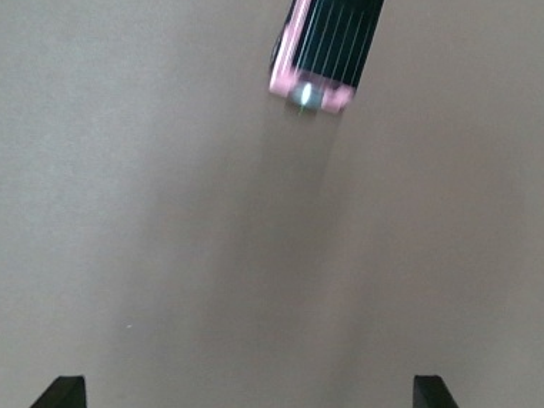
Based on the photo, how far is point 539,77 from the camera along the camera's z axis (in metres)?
0.382

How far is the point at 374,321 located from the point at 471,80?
181mm

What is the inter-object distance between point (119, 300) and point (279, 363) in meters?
0.115

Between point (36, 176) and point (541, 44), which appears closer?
point (36, 176)

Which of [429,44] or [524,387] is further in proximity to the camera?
[524,387]

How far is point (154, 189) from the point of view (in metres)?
0.350

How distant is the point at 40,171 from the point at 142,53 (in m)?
0.094

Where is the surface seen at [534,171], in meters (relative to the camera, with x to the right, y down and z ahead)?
(0.190, -0.023, 0.392)

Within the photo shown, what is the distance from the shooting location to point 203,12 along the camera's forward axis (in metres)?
0.339

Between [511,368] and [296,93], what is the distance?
0.261m

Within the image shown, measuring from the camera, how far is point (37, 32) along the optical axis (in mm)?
323

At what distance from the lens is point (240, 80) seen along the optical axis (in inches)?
13.61

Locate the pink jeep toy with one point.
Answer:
(334, 9)

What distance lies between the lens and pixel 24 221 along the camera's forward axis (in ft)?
1.112

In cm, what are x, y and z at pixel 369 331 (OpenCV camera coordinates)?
(6.8, 8.9, 39.2)

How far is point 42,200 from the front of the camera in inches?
13.34

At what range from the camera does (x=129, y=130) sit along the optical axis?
1.124ft
